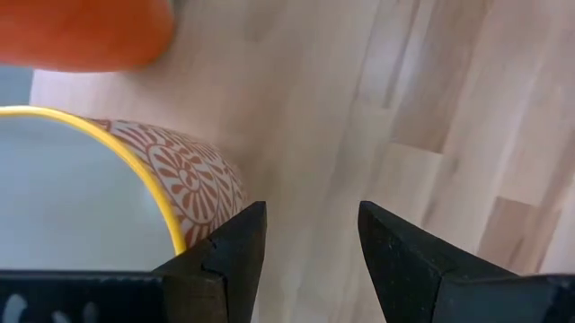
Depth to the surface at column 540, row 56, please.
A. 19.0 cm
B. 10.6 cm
A. 19.0 cm
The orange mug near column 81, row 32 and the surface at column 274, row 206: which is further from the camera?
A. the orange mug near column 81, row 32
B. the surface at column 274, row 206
B. the surface at column 274, row 206
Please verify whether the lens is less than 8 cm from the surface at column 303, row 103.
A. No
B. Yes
A. No
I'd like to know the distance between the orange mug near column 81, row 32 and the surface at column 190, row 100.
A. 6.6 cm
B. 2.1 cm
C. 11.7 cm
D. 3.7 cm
A. 6.6 cm
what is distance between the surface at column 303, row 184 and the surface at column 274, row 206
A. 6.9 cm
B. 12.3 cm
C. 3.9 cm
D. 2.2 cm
D. 2.2 cm
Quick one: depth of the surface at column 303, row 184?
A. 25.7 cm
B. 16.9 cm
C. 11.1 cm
B. 16.9 cm
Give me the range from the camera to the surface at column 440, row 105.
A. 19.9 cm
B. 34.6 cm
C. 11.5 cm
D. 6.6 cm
A. 19.9 cm
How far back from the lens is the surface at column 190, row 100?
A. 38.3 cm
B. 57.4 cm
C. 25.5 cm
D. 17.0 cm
D. 17.0 cm
